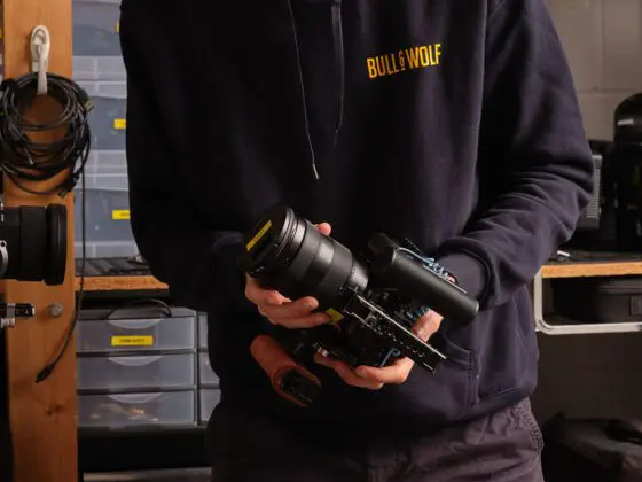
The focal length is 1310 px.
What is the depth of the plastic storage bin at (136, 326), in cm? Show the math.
Edge pixels: (76, 331), (197, 327)
True span ≈ 23.7 cm
Span in pixels = √((197 − 76)² + (331 − 327)²) = 121 px
Distance = focal length × true span / span in pixels = 1310 × 23.7 / 121 = 256.6 cm
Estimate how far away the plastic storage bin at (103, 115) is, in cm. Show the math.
Edge pixels: (102, 81), (102, 150)
True span ≈ 13.6 cm
Span in pixels = 150 − 81 = 69 px
Distance = focal length × true span / span in pixels = 1310 × 13.6 / 69 = 258.2 cm
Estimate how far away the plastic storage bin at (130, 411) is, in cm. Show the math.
Edge pixels: (78, 412), (197, 407)
True span ≈ 23.2 cm
Span in pixels = √((197 − 78)² + (412 − 407)²) = 119 px
Distance = focal length × true span / span in pixels = 1310 × 23.2 / 119 = 255.4 cm
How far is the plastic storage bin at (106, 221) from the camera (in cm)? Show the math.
Edge pixels: (105, 175), (105, 258)
True span ≈ 16.3 cm
Span in pixels = 258 − 175 = 83 px
Distance = focal length × true span / span in pixels = 1310 × 16.3 / 83 = 257.3 cm
